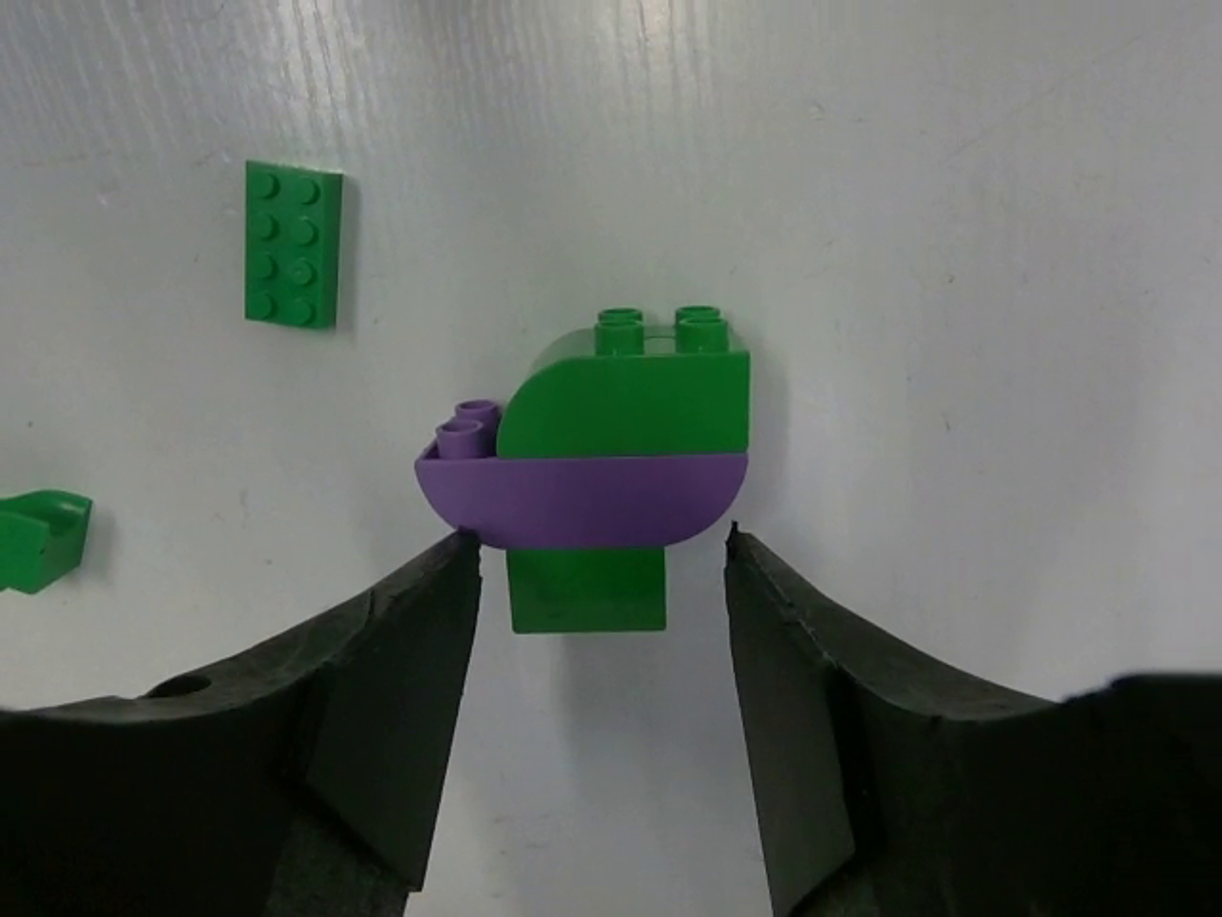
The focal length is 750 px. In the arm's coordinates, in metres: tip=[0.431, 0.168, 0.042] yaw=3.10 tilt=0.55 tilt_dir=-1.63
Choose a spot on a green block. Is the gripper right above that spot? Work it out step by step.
Green block: at (587, 589)
Going straight down, the gripper lands at: (599, 547)
Offset right in the image ≈ -0.003 m
Offset up in the image ≈ -0.008 m
Image right, in the arm's axes = (cos(yaw), sin(yaw)) = (cos(3.10), sin(3.10)) = (-0.999, 0.042)
Image up, in the arm's axes = (-sin(yaw), cos(yaw)) = (-0.042, -0.999)
Move = offset right × image right + offset up × image up = -0.003 × (-0.999, 0.042) + (-0.008) × (-0.042, -0.999) = (0.003, 0.008) m
Target = tip + move = (0.431, 0.168) + (0.003, 0.008) = (0.434, 0.176) m
Length of the move = √(0.003² + 0.008²) = 0.009 m
Lined up (within 0.02 m)? 0.009 < 0.02, so yes
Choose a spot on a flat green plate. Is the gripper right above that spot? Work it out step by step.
Flat green plate: at (293, 245)
Going straight down, the gripper lands at: (599, 547)
Offset right in the image ≈ -0.061 m
Offset up in the image ≈ 0.057 m
Image right, in the arm's axes = (cos(yaw), sin(yaw)) = (cos(3.10), sin(3.10)) = (-0.999, 0.042)
Image up, in the arm's axes = (-sin(yaw), cos(yaw)) = (-0.042, -0.999)
Move = offset right × image right + offset up × image up = -0.061 × (-0.999, 0.042) + 0.057 × (-0.042, -0.999) = (0.059, -0.060) m
Target = tip + move = (0.431, 0.168) + (0.059, -0.060) = (0.490, 0.108) m
Length of the move = √(0.059² + (-0.060)²) = 0.084 m
Lined up (within 0.02 m)? 0.084 ≥ 0.02, so no
